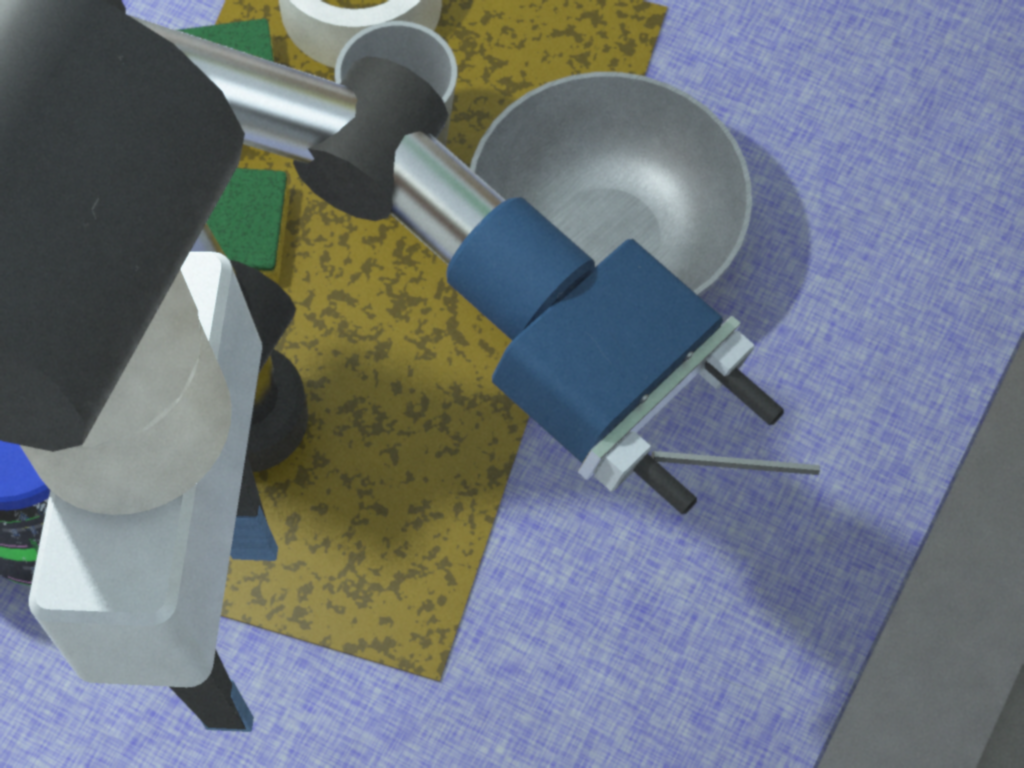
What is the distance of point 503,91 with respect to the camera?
1.38m

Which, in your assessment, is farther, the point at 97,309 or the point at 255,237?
the point at 255,237

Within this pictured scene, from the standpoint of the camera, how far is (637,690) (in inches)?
48.06

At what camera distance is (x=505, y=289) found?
39.88 inches

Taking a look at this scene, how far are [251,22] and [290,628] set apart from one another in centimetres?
37.8

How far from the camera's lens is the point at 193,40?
1.00 m

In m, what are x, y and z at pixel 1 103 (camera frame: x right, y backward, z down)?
(-0.128, -0.565, -0.070)

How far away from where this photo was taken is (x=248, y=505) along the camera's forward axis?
0.83m

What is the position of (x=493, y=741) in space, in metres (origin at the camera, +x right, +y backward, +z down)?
(-0.010, -1.208, 0.191)

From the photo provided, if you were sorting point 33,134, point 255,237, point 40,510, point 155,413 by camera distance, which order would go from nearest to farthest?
point 33,134
point 155,413
point 40,510
point 255,237

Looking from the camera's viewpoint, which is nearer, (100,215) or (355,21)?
(100,215)

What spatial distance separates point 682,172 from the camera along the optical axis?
1338mm

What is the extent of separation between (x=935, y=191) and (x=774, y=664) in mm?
316

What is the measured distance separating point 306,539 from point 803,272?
332 mm

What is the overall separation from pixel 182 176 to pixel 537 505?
0.70 meters

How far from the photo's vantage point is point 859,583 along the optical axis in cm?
124.7

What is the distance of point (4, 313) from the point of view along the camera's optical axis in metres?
0.55

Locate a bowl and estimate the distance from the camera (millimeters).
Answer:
(625, 170), 1350 millimeters
